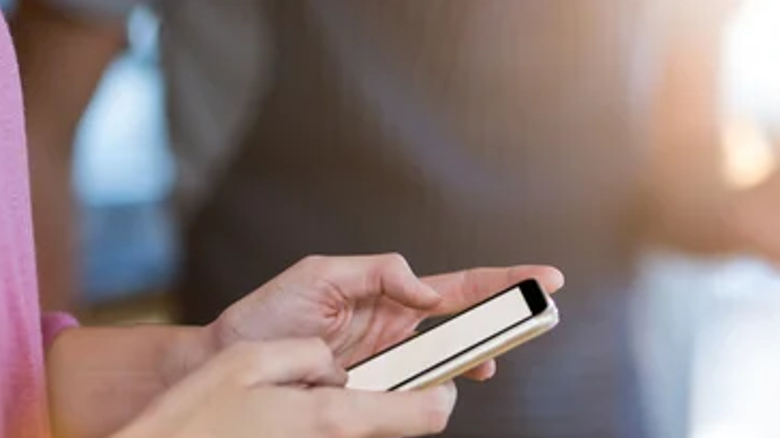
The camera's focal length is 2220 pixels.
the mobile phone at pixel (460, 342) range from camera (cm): 97
